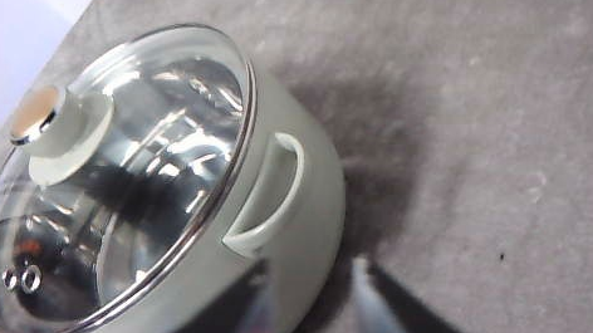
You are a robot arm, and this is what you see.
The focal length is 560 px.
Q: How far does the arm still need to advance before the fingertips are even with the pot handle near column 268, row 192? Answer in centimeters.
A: 17.9 cm.
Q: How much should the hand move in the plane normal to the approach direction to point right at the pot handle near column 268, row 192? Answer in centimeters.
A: Left by 2.6 cm, down by 6.0 cm.
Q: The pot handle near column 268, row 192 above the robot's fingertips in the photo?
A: Yes.
